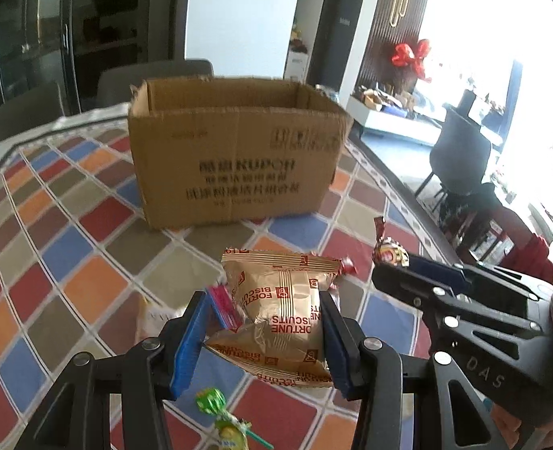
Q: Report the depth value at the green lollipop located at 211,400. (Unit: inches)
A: Its depth is about 5.9 inches.
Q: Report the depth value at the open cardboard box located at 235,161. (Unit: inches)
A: Its depth is about 9.4 inches.
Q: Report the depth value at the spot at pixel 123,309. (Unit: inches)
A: Its depth is about 8.0 inches.
